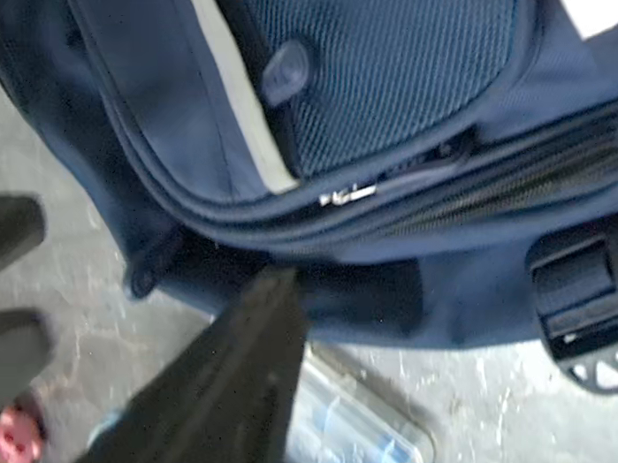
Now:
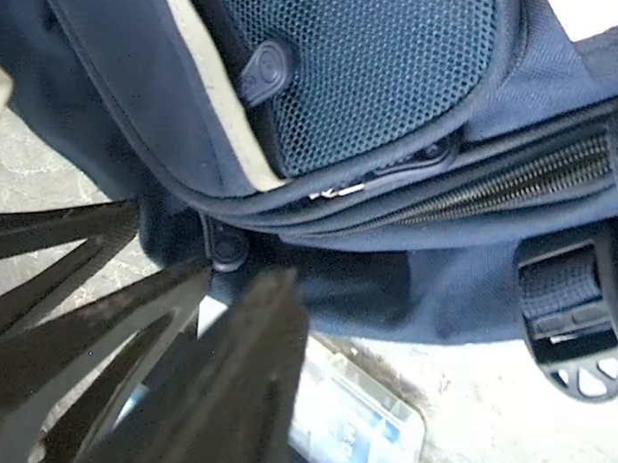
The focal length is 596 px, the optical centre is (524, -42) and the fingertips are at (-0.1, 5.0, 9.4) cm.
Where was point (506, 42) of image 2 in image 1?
[523, 39]
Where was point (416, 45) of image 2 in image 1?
[436, 43]
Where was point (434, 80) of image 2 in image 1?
[453, 76]
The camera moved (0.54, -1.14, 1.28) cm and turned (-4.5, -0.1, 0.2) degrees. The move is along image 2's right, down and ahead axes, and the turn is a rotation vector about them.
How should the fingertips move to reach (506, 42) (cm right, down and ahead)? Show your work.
In image 1: (523, 39)
Lens distortion: small
Corrected for the turn = (523, 39) rotated by (4.5, 0.1, -0.2) degrees = (524, -8)
Shift in y = -8 − 42 = -50 px
Pixels from centre = -8 − (-42) = 34 px
Depth = (focal length × move down − pixels from centre × move ahead) ÷ shift = (596 × (-1.14) − 34 × 1.28) ÷ (-50) = (-679.44 − 43.52) ÷ (-50) = -722.96 ÷ (-50) = 14.5 cm
Right of the camera = (x − centre x) × depth ÷ focal length = (506 − 524) × 14.5 ÷ 596 = -0.4 cm
Down from the camera = (y − centre y) × depth ÷ focal length = (42 − (-42)) × 14.5 ÷ 596 = 2.0 cm
From the fingertips = (right, down, depth) − fingertips = (-0.4, 2.0, 14.5) − (-0.1, 5.0, 9.4) = (-0.3, -3.0, 5.1) cm
Between the fingers? no
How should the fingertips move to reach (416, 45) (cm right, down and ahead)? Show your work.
In image 1: (436, 43)
Lens distortion: small
Corrected for the turn = (436, 43) rotated by (4.5, 0.1, -0.2) degrees = (438, -4)
Shift in y = -4 − 45 = -49 px
Pixels from centre = -4 − (-42) = 38 px
Depth = (focal length × move down − pixels from centre × move ahead) ÷ shift = (596 × (-1.14) − 38 × 1.28) ÷ (-49) = (-679.44 − 48.64) ÷ (-49) = -728.08 ÷ (-49) = 14.9 cm
Right of the camera ≈ -2.7 cm
Down from the camera ≈ 2.0 cm
From the fingertips = (right, down, depth) − fingertips = (-2.7, 2.0, 14.9) − (-0.1, 5.0, 9.4) = (-2.6, -3.0, 5.5) cm
Between the fingers? no
